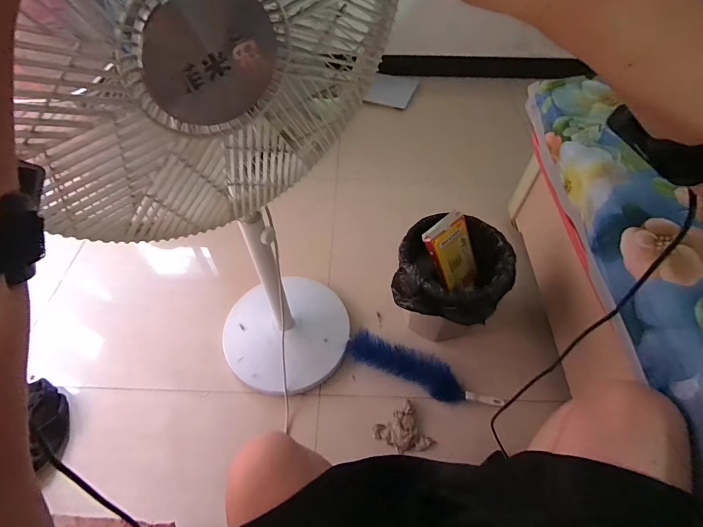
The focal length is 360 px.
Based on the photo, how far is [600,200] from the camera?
691 mm

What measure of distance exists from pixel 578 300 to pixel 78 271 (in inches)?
63.04

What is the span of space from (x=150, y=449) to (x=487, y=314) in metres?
0.84

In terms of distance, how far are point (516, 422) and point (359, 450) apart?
39.1 centimetres

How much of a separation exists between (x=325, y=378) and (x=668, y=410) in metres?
0.69

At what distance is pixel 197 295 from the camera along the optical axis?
115.2cm

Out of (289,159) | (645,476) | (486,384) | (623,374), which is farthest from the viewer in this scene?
(486,384)

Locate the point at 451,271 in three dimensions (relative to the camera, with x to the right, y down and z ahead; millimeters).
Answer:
(258, 22, 940)

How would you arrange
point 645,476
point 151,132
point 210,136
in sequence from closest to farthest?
point 151,132, point 210,136, point 645,476

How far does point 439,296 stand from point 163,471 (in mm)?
743

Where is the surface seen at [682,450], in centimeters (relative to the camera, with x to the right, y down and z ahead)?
(44.0, 25.0, 48.4)

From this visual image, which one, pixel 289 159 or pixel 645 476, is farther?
pixel 645 476

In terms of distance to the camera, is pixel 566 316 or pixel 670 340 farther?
pixel 566 316

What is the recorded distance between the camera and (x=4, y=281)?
14.4 cm

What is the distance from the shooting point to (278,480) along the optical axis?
1.515 ft

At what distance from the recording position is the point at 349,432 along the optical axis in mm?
907

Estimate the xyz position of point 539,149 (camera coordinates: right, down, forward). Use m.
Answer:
(0.468, -0.285, 0.907)

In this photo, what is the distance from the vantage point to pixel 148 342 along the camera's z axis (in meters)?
1.05

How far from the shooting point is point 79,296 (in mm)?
1257

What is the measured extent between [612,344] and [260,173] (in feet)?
2.71

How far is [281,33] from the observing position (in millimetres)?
279

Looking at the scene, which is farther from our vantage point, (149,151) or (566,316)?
(566,316)

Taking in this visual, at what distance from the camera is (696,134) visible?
211 millimetres
